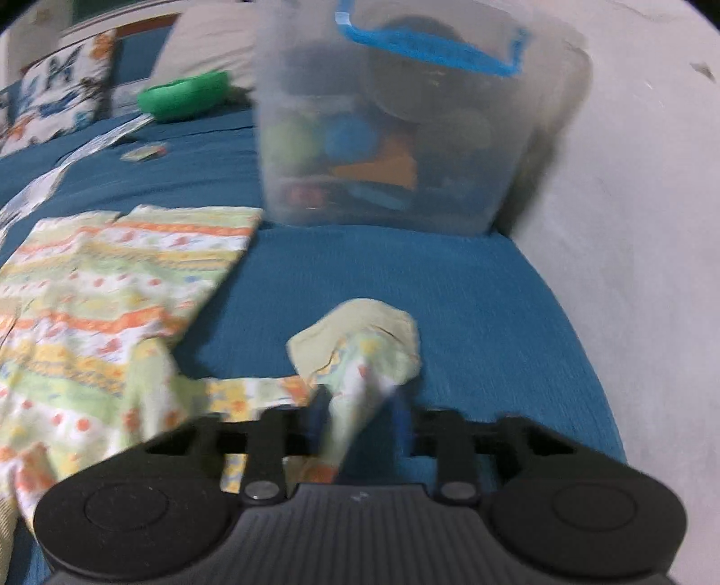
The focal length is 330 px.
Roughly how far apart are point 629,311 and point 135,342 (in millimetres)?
353

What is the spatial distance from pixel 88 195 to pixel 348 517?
20.22 inches

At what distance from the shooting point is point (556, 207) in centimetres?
29.1

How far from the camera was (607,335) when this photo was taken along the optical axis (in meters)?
0.225

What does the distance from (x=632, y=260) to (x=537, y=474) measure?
24.3cm

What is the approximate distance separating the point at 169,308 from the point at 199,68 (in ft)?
3.403

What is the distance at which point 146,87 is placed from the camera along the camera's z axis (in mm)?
901

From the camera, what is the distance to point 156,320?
189mm

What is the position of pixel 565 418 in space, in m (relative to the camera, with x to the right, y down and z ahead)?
(0.144, 0.075, 0.194)

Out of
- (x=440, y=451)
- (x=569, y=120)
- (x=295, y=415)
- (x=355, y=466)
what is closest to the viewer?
(x=440, y=451)

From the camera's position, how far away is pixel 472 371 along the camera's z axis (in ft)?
0.707

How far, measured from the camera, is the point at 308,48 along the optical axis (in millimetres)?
200

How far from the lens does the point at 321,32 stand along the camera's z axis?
0.611 ft

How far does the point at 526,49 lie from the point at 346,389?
11.49 inches

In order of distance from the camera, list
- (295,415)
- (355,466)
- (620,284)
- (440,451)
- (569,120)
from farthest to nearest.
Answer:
1. (569,120)
2. (620,284)
3. (355,466)
4. (295,415)
5. (440,451)

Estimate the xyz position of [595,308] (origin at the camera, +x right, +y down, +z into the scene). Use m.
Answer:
(0.207, -0.004, 0.241)

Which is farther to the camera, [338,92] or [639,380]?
[338,92]

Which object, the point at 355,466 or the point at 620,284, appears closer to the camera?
the point at 355,466

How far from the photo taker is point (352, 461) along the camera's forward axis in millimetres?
159

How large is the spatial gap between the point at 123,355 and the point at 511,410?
248 millimetres

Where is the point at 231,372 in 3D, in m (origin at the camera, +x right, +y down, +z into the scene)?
(-0.076, 0.036, 0.188)

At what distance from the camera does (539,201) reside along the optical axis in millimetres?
318

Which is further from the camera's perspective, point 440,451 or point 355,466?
point 355,466
